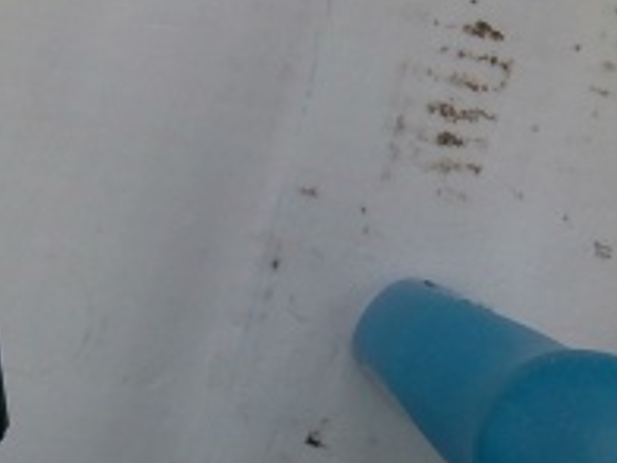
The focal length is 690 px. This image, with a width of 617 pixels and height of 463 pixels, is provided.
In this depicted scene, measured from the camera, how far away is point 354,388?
0.925 feet

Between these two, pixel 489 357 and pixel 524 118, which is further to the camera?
pixel 524 118

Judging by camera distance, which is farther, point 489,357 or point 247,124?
point 247,124

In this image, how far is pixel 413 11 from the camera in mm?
281

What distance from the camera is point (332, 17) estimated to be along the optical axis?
277 mm

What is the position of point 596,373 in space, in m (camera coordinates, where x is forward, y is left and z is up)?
(0.136, -0.056, -0.028)

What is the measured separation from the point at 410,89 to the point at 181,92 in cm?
9.1

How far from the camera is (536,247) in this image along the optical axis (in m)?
0.29

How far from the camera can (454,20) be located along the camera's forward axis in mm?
283

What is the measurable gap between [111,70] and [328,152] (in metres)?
0.09

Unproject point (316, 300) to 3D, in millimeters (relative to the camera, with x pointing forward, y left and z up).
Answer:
(279, -3, -29)

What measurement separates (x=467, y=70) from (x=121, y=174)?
14.4 centimetres

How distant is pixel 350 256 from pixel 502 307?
0.07 meters

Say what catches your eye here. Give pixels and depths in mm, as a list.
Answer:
- bottle [539,458]: 130 mm

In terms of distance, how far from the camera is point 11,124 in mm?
263

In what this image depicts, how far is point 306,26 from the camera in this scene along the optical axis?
275 mm

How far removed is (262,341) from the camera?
0.910ft
